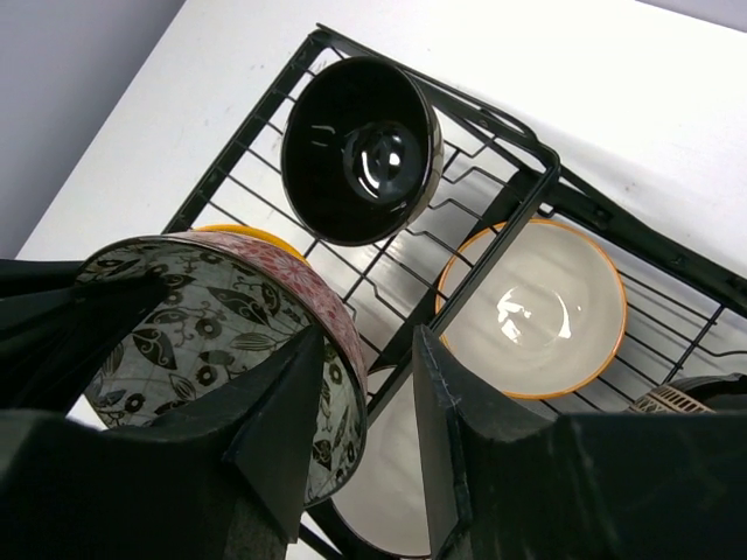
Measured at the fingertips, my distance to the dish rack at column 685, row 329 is 0.252 meters.
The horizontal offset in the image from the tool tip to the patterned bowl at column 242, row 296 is 0.055 meters left.
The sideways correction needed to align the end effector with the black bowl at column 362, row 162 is 0.011 meters left.
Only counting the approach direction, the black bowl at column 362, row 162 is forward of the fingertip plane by 0.186 meters.
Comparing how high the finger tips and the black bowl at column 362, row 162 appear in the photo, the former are lower.
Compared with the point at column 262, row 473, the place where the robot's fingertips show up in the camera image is higher.
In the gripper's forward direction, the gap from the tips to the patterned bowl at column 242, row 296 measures 0.038 meters.
